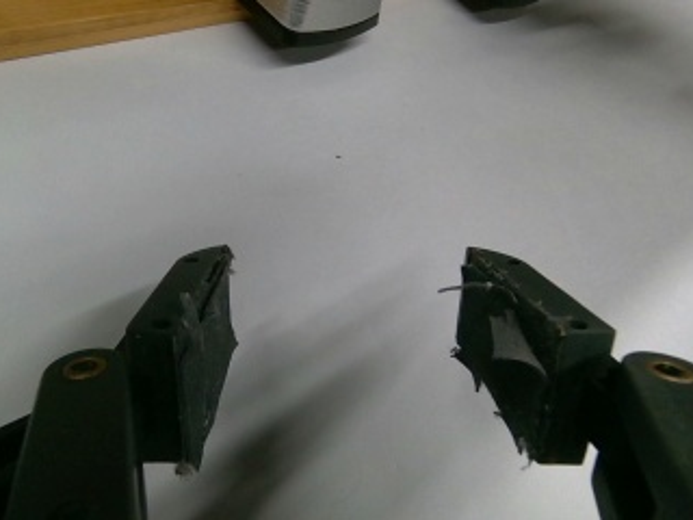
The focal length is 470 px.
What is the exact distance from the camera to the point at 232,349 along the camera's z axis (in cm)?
11.8

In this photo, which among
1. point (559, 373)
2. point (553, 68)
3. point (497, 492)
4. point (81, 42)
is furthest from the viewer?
point (553, 68)

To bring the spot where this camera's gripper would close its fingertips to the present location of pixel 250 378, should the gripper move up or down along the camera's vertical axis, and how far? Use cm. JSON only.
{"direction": "down", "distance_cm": 2.2}

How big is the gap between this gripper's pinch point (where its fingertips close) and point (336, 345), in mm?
23

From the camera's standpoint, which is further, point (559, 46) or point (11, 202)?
point (559, 46)

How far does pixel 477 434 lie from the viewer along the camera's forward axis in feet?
0.432

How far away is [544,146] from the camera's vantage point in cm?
21.2

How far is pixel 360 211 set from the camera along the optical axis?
0.157 m

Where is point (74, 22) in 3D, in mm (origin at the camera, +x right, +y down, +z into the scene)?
(-87, -76, 142)

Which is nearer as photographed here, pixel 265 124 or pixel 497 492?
pixel 497 492

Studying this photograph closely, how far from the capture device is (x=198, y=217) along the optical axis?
13.4cm

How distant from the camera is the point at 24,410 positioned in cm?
9.6

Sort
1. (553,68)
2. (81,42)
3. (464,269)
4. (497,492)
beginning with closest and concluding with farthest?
(464,269)
(497,492)
(81,42)
(553,68)

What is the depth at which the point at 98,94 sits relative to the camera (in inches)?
5.64

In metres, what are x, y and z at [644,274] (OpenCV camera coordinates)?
(0.115, 0.005, 0.191)

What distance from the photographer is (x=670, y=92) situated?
28.1cm

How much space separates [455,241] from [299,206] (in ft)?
0.182

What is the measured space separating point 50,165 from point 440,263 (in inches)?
4.79

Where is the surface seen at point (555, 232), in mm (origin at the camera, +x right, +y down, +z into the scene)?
(79, -10, 185)

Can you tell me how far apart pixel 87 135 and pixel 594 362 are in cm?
14.0

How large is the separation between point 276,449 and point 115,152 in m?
0.096

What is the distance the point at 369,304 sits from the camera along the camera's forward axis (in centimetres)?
14.0

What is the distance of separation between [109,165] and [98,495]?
0.110 m

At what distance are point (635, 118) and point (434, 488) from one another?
0.224 meters

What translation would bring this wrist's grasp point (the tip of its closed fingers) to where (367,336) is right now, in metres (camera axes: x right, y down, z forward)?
(0.006, 0.014, 0.021)

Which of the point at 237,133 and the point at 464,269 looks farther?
the point at 237,133

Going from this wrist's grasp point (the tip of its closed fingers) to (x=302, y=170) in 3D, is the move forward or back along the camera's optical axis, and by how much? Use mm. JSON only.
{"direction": "forward", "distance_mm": 43}
